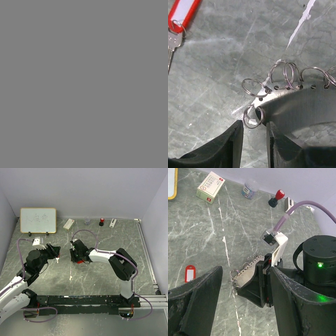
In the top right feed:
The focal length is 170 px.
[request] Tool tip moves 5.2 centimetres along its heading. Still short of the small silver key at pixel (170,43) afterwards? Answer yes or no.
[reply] Yes
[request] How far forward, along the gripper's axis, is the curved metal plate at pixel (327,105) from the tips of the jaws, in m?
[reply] 0.008 metres in the pointing direction.
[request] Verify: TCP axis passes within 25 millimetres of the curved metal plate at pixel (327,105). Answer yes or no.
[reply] No
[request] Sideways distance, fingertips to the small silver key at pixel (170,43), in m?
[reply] Looks like 0.090 metres left.
